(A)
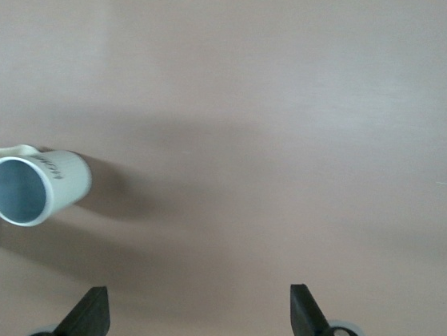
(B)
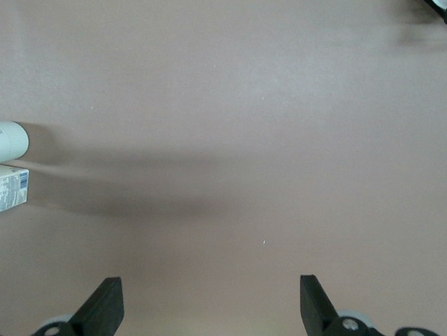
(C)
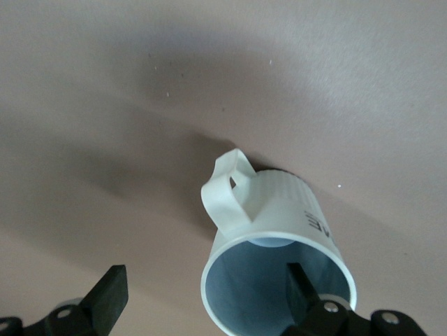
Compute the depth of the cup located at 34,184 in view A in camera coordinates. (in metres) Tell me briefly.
Around 0.408 m.
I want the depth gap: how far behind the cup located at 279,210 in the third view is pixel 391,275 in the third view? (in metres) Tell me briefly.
Around 0.088 m deeper.
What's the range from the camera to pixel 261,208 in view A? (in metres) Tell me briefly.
Close to 0.429 m.
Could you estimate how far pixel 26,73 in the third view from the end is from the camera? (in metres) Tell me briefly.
Roughly 0.433 m.
